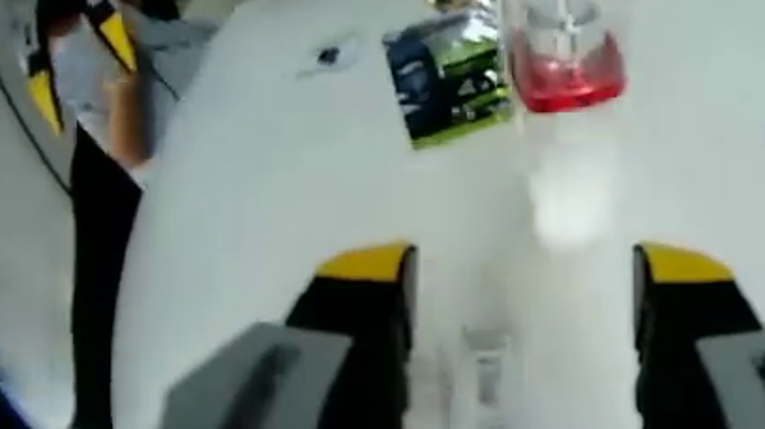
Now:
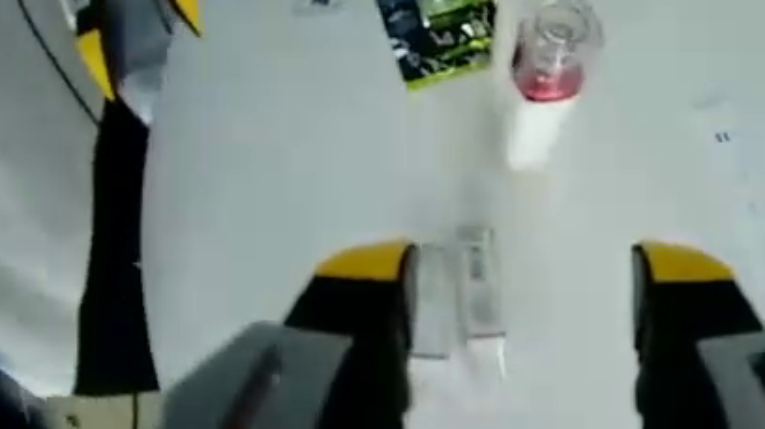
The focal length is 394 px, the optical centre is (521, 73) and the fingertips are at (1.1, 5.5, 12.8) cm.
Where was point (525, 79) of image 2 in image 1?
[529, 80]
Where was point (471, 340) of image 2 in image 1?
out of view
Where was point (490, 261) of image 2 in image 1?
[509, 378]
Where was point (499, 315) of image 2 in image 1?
out of view
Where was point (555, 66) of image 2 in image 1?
[567, 36]
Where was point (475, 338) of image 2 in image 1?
out of view
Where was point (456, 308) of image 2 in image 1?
out of view
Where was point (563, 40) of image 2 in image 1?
out of view
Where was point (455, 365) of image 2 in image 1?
out of view
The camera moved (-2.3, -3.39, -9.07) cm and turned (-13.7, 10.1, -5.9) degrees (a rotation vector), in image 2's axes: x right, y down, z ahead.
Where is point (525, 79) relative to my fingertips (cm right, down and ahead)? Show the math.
Same point in image 1: (529, 80)
Lens distortion: small
With the camera's turn undone = (529, 80) rotated by (13.7, -10.1, 5.9) degrees = (462, -19)
Shift in y = -19 - 79 = -98 px
Pixels from centre = -19 - 73 = -92 px
Depth = (focal length · move down - pixels from centre · move ahead) / shift = (394 · (-3.39) - (-92) · (-9.07)) / (-98) = (-1335.66 - 834.44) / (-98) = -2170.1 / (-98) = 22.1 cm
Right of the camera = (x - centre x) · depth / focal length = (525 - 521) · 22.1 / 394 = 0.2 cm
Down from the camera = (y - centre y) · depth / focal length = (79 - 73) · 22.1 / 394 = 0.3 cm
From the fingertips = (right, down, depth) - fingertips = (0.2, 0.3, 22.1) - (1.1, 5.5, 12.8) = (-0.9, -5.2, 9.3) cm
Is that point where the fingertips would close? no
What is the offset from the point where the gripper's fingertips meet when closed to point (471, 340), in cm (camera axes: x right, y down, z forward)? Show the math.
Same point in image 1: out of view, so can't triangulate
Estimated depth ≈ 22.2 cm
Right of the camera ≈ -3.4 cm
Down from the camera ≈ 18.2 cm
From the fingertips = (right, down, depth) - fingertips = (-3.4, 18.2, 22.2) - (1.1, 5.5, 12.8) = (-4.5, 12.7, 9.4) cm
Is that point where the fingertips would close? no
